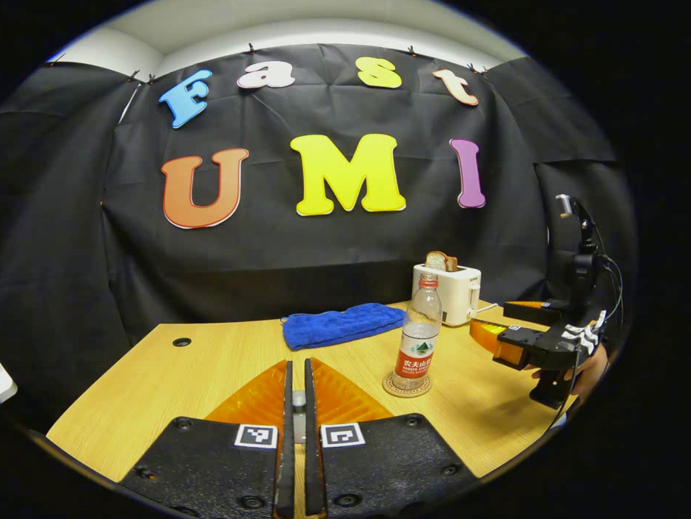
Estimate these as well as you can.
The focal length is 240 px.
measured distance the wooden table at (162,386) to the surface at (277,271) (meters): 0.461
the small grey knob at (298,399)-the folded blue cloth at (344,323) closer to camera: small grey knob
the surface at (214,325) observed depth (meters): 0.598
